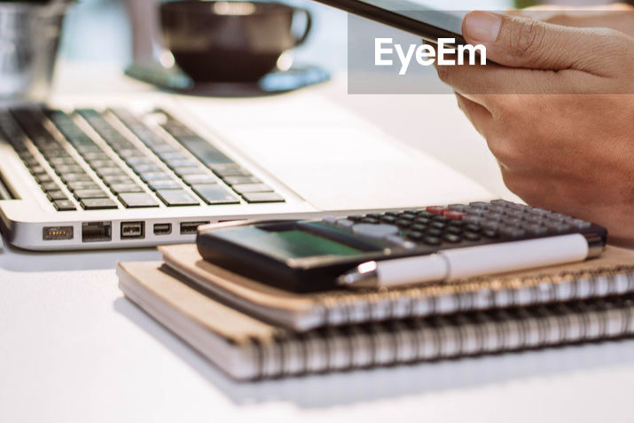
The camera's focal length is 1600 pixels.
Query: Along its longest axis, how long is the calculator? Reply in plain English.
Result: The real-world length of the calculator comes to approximately 151 mm.
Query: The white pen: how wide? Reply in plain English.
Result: To grasp the white pen, the gripper must open about 10 mm.
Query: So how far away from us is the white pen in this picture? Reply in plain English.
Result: The camera is separated from the white pen by 583 mm.
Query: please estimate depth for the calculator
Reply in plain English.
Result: In camera coordinates, the calculator has a depth of 595 mm.
